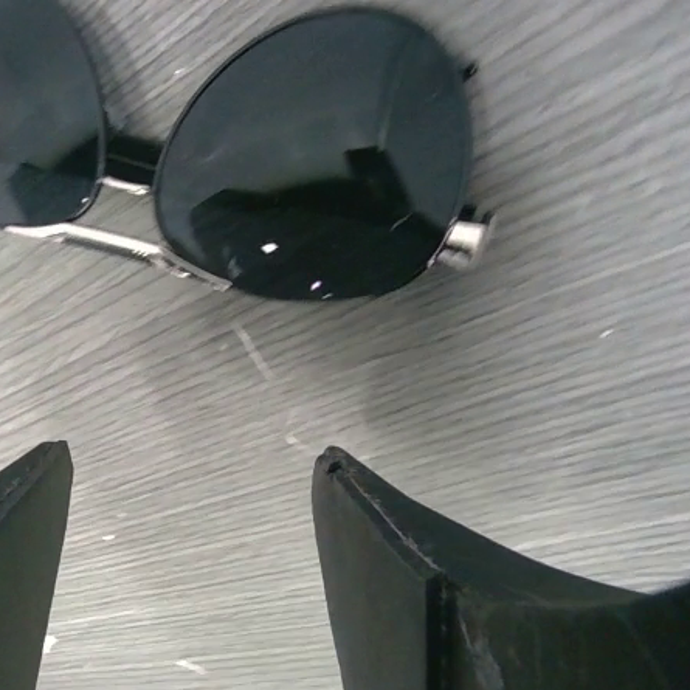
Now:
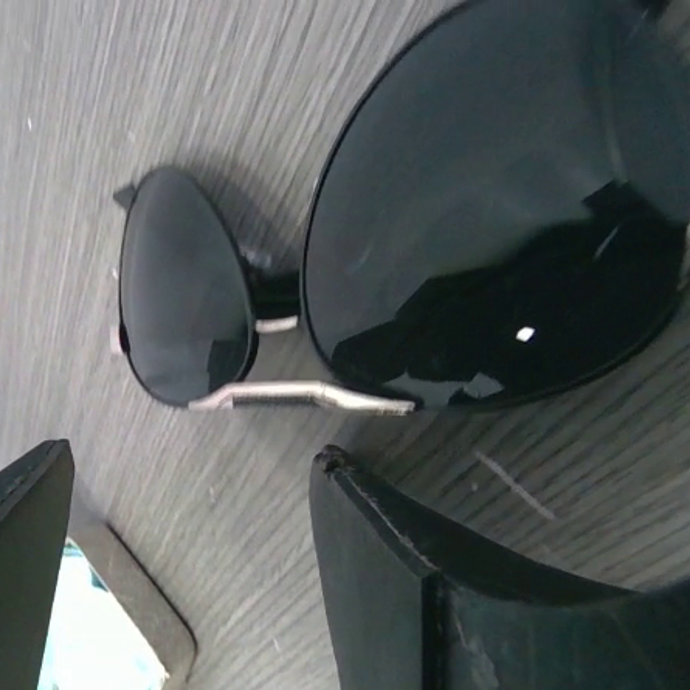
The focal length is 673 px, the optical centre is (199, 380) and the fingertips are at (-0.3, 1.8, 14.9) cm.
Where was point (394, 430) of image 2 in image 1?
[174, 291]
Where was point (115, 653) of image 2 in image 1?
out of view
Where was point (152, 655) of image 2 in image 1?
out of view
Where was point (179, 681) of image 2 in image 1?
out of view
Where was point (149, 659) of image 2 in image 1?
out of view
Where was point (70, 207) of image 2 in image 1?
out of view
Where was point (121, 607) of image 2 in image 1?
out of view
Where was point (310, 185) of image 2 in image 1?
[172, 72]
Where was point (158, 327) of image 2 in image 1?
out of view
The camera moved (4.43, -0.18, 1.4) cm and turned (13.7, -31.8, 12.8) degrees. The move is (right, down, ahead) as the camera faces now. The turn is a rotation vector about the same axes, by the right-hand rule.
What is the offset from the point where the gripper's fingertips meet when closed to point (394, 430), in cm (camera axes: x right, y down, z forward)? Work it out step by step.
Match in image 1: (174, 291)
Lens distortion: small
Corrected for the turn = (174, 291) rotated by (-13.7, 31.8, -12.8) degrees = (577, 417)
Disparity in x = 577 - 394 = 183 px
Pixels from centre = 577 - 199 = 378 px
Depth = (focal length · move right - pixels from centre · move ahead) / disparity = (673 · 4.43 - 378 · 1.4) / 183 = (2981.39 - 529.2) / 183 = 2452.19 / 183 = 13.4 cm
Right of the camera = (x - centre x) · depth / focal length = (394 - 199) · 13.4 / 673 = 3.9 cm
Down from the camera = (y - centre y) · depth / focal length = (430 - 380) · 13.4 / 673 = 1.0 cm
Offset = (right, down, depth) - fingertips = (3.9, 1.0, 13.4) - (-0.3, 1.8, 14.9) = (4.2, -0.8, -1.5) cm
Between the fingers? maybe
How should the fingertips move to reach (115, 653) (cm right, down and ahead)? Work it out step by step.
Match in image 1: out of view, so can't triangulate
Depth ≈ 27.6 cm
Right of the camera = (x - centre x) · depth / focal length = (115 - 199) · 27.6 / 673 = -3.4 cm
Down from the camera = (y - centre y) · depth / focal length = (653 - 380) · 27.6 / 673 = 11.2 cm
Offset = (right, down, depth) - fingertips = (-3.4, 11.2, 27.6) - (-0.3, 1.8, 14.9) = (-3.1, 9.4, 12.7) cm
Between the fingers? no
